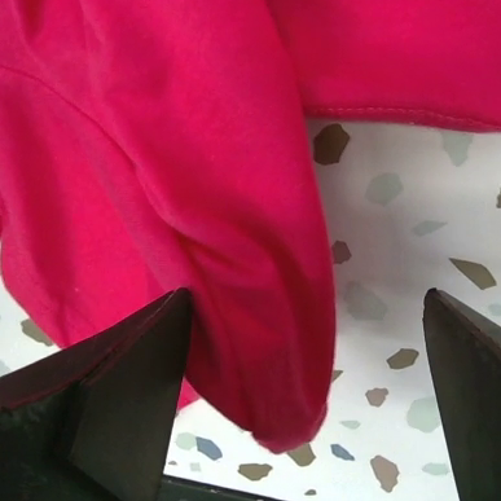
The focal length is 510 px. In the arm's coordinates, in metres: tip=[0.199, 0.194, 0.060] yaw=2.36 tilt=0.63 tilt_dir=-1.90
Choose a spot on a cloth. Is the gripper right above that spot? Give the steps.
Cloth: at (146, 62)
Where the gripper would land: (306, 302)
Gap right in the image ≈ -0.047 m
Gap up in the image ≈ 0.067 m
Image right, in the arm's axes = (cos(yaw), sin(yaw)) = (cos(2.36), sin(2.36)) = (-0.710, 0.704)
Image up, in the arm's axes = (-sin(yaw), cos(yaw)) = (-0.704, -0.710)
Move = gap right · image right + gap up · image up = -0.047 · (-0.710, 0.704) + 0.067 · (-0.704, -0.710) = (-0.014, -0.081) m
New position = tip + move = (0.199, 0.194) + (-0.014, -0.081) = (0.185, 0.113) m
Distance to move = √((-0.014)² + (-0.081)²) = 0.082 m
Lined up (within 0.02 m)? 0.082 ≥ 0.02, so no
